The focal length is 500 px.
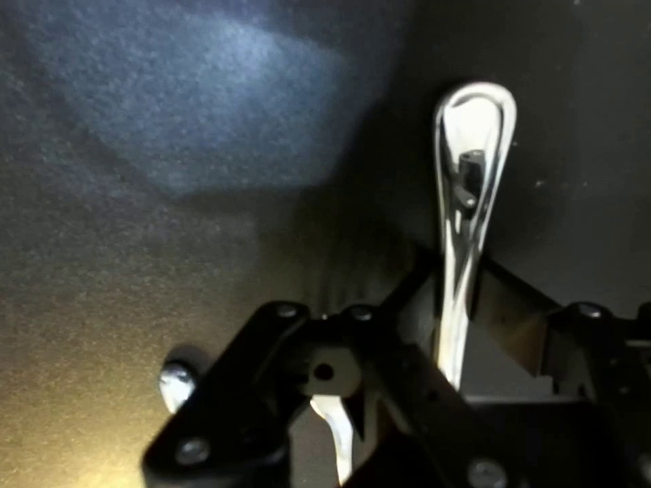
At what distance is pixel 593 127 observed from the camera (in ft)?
0.467

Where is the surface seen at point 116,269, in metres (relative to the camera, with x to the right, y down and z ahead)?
(-0.064, 0.008, 0.161)

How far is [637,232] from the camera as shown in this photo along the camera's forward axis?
0.520ft

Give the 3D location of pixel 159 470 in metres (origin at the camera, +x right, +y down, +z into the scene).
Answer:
(-0.025, 0.035, 0.079)

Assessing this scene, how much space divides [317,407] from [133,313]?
0.091 m

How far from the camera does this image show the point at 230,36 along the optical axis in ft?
0.430

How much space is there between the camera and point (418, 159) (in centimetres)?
14.6

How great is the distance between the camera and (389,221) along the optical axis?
0.155m

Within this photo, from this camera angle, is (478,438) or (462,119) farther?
(462,119)

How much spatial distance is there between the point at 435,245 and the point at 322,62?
6.6cm

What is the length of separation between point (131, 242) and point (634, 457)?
14.0cm

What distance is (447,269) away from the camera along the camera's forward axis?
15.5 cm

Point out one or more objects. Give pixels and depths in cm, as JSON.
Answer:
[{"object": "knife", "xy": [472, 156], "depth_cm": 14.0}]

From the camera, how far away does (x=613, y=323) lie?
0.113 metres

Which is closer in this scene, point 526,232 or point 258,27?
point 258,27

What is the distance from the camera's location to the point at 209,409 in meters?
0.093

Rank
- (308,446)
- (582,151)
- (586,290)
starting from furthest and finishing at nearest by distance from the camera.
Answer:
(586,290) > (582,151) > (308,446)

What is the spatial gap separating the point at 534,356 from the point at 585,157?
0.247 feet
